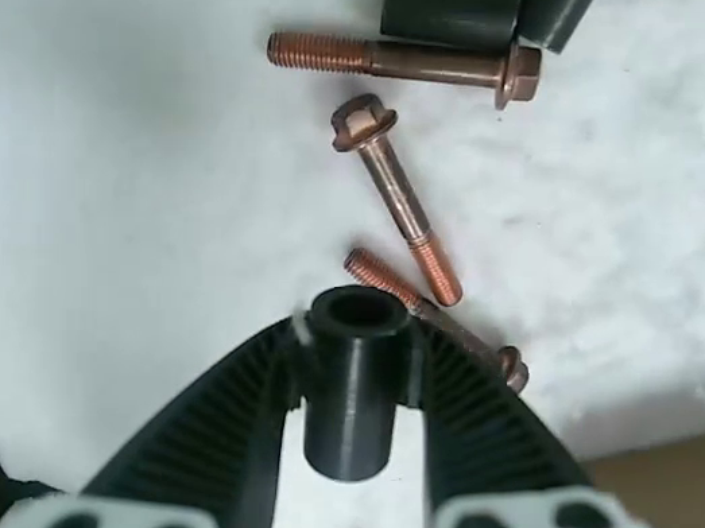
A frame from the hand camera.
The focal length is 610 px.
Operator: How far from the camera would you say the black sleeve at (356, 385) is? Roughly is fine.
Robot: 12 centimeters
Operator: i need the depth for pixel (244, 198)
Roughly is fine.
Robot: 20 centimeters
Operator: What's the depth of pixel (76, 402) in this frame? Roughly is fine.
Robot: 24 centimeters
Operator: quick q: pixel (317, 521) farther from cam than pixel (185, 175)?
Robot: yes
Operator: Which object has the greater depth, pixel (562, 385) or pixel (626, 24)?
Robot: pixel (562, 385)
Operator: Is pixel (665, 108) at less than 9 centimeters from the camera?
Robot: no
